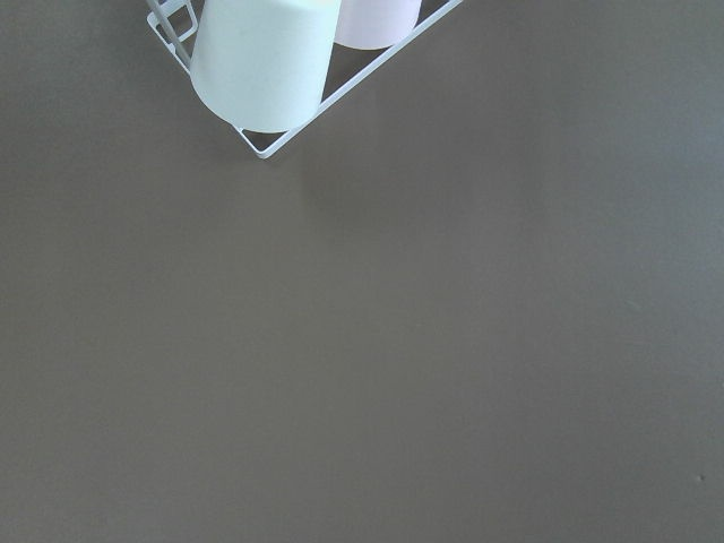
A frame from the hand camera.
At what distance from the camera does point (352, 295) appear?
Point (352, 295) appears at a camera distance of 37.6 cm.
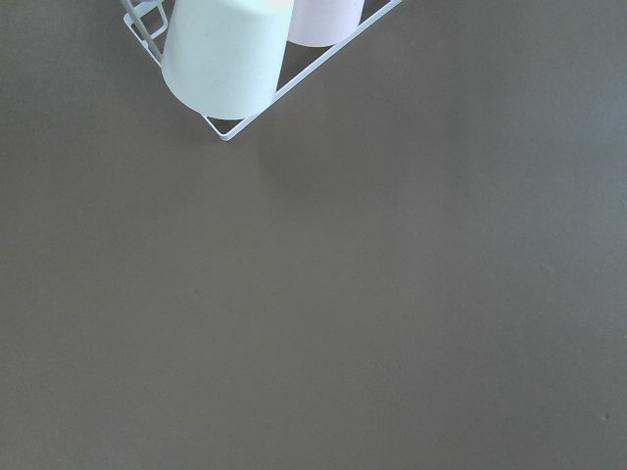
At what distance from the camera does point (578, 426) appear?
Point (578, 426) appears at a camera distance of 38.0 cm.
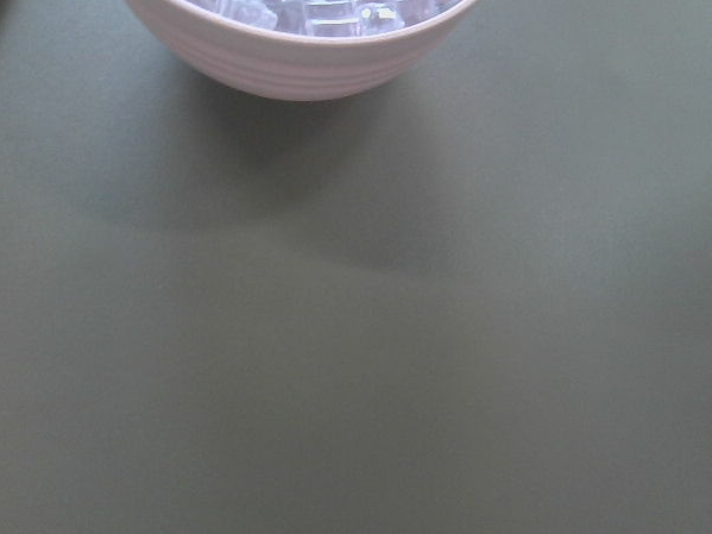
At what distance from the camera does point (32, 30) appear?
Point (32, 30) appears at a camera distance of 28.6 cm.
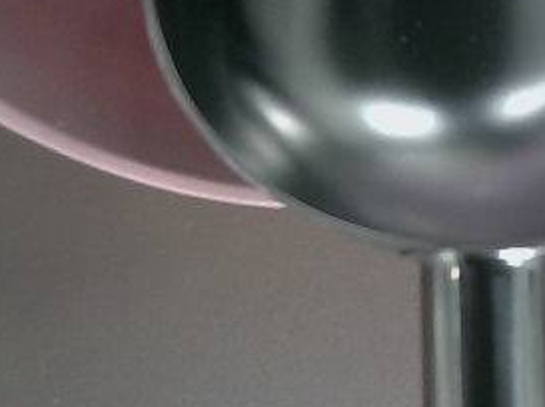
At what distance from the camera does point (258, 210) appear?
Point (258, 210) appears at a camera distance of 26.1 cm.
